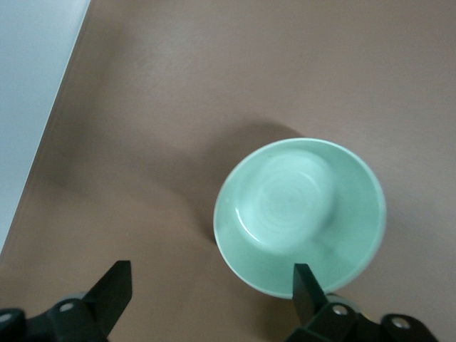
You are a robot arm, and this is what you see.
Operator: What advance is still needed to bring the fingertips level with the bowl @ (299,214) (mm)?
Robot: 64
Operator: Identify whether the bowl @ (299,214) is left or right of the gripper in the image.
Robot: right
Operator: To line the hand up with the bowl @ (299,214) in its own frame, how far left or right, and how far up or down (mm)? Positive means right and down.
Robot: (67, -24)
